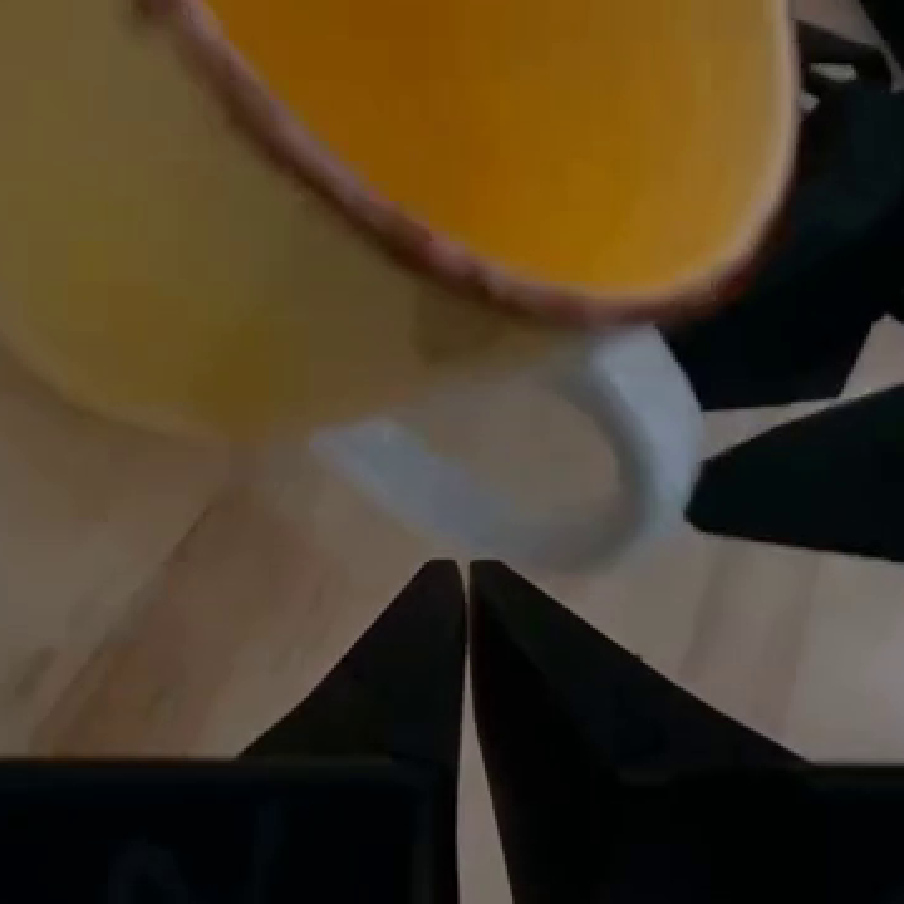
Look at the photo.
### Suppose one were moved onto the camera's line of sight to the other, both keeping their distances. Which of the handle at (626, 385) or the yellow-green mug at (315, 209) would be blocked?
the handle

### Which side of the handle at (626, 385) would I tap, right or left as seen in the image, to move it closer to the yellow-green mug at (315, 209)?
right

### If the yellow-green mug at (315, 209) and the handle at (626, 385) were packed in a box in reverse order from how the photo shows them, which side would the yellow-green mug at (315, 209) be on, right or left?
right

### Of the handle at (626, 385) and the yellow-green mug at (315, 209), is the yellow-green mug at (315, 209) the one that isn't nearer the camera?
no

